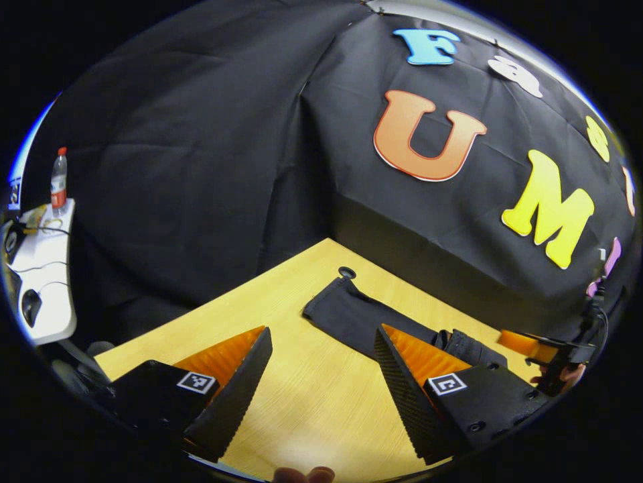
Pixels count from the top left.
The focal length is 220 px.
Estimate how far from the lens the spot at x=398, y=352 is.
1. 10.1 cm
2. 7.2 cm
1
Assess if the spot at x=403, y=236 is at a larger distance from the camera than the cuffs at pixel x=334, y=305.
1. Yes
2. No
1
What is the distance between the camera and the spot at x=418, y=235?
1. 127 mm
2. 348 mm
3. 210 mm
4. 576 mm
4
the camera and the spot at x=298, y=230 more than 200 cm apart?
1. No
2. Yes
1
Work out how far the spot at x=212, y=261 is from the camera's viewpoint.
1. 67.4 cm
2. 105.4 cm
1
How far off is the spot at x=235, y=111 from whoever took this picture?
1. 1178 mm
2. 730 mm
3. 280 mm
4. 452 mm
4
